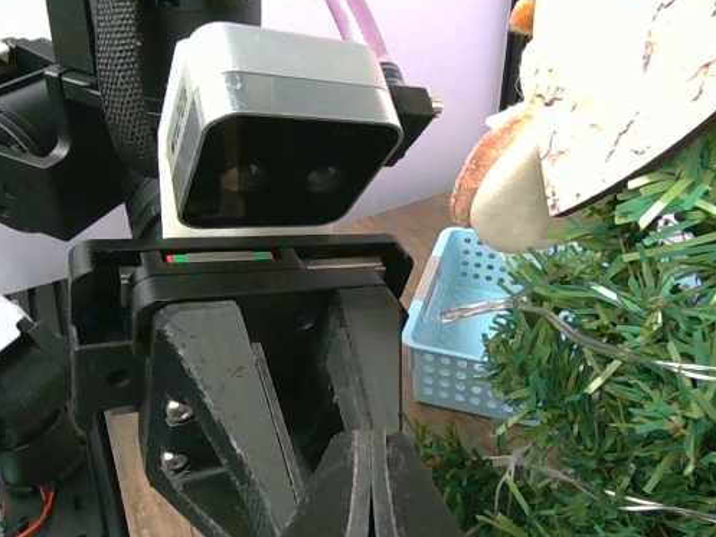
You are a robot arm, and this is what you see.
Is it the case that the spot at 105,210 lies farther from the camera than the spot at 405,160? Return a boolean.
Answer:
false
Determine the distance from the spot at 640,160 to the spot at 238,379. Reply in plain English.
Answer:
The Euclidean distance from the spot at 640,160 to the spot at 238,379 measures 10.7 centimeters.
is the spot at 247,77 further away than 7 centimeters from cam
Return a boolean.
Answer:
true
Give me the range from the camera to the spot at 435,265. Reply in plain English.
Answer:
The estimated depth of the spot at 435,265 from the camera is 59.5 centimeters.
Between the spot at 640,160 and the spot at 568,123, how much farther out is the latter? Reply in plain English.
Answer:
The range offset of the spot at 568,123 beyond the spot at 640,160 is 2.1 centimeters.
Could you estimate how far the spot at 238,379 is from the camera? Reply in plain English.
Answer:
The spot at 238,379 appears at a camera distance of 12.9 centimeters.
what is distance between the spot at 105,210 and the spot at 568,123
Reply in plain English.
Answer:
As the crow flies, the spot at 105,210 to the spot at 568,123 is 18.8 centimeters.
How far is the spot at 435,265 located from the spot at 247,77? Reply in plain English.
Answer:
A string stretched from the spot at 435,265 to the spot at 247,77 would measure 50.0 centimeters.
